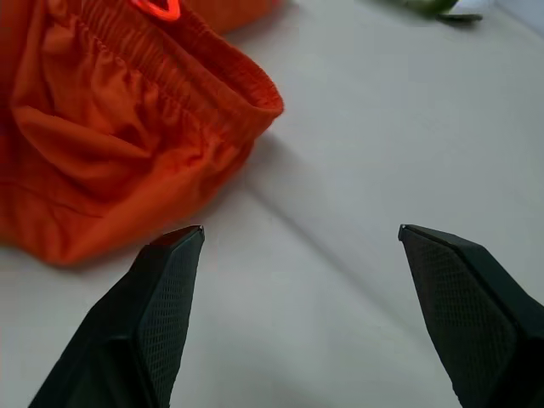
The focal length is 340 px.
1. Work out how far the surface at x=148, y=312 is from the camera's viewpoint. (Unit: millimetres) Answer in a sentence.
Seen from the camera, the surface at x=148, y=312 lies at a depth of 61 mm.
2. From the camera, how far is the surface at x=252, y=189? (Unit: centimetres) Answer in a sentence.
The camera is separated from the surface at x=252, y=189 by 21.7 cm.
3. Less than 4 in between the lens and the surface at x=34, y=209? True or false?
false
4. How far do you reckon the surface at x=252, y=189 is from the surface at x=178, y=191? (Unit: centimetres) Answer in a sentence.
The vector from the surface at x=252, y=189 to the surface at x=178, y=191 has a length of 5.9 cm.
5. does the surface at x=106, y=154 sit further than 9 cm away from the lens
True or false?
true
